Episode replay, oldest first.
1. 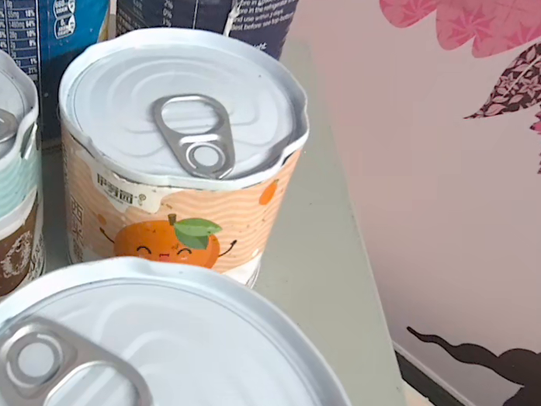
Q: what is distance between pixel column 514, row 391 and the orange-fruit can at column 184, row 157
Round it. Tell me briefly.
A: About 61 centimeters.
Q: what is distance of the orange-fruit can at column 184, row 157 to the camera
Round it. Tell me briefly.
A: That's 14 centimeters.
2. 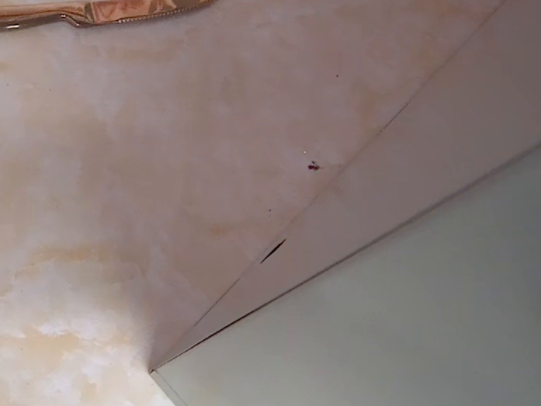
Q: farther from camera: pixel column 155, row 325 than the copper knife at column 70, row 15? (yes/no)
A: no
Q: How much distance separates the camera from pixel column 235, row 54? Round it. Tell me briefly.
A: 40 centimeters from the camera.
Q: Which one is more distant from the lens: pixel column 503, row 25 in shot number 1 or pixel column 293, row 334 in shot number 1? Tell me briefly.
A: I'd go with pixel column 503, row 25 in shot number 1.
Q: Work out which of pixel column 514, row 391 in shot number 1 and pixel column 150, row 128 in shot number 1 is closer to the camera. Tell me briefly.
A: Pixel column 150, row 128 in shot number 1 is the nearer one.
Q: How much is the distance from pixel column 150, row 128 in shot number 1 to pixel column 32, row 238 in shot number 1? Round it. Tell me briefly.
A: Looks like 5 centimeters.
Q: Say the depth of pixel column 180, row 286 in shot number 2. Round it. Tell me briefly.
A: The depth is 32 centimeters.
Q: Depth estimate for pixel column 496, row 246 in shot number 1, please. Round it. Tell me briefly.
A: It's 60 centimeters away.
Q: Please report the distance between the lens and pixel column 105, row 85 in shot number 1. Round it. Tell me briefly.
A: Its depth is about 15 centimeters.
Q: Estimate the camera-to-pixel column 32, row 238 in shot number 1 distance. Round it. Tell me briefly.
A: It's roughly 15 centimeters from the lens.
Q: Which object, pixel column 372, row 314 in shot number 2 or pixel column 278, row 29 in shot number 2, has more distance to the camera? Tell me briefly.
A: That's pixel column 278, row 29 in shot number 2.
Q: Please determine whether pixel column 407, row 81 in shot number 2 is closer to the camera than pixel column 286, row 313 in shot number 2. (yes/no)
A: no
